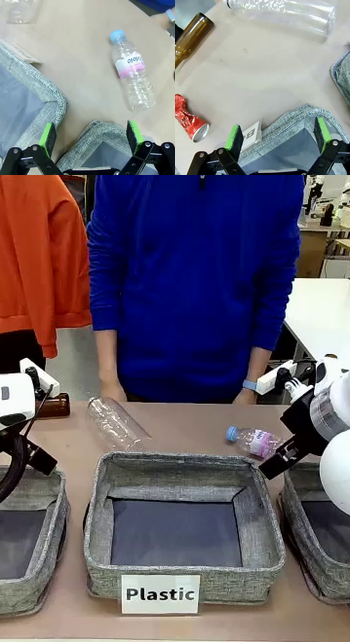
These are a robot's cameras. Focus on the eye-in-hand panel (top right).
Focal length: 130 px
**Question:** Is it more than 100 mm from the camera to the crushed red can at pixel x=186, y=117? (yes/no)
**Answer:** Yes

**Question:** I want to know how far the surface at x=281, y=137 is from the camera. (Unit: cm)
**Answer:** Estimated at 22.7 cm.

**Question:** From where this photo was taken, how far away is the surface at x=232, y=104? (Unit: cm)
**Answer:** 26.0 cm or so.

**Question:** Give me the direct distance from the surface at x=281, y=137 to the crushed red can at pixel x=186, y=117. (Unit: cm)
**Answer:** Close to 20.0 cm.

